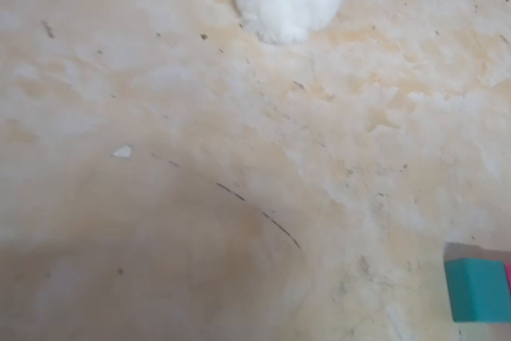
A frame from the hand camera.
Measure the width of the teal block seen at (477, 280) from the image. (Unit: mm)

32 millimeters

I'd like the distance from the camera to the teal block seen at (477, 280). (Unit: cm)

19.0 centimeters

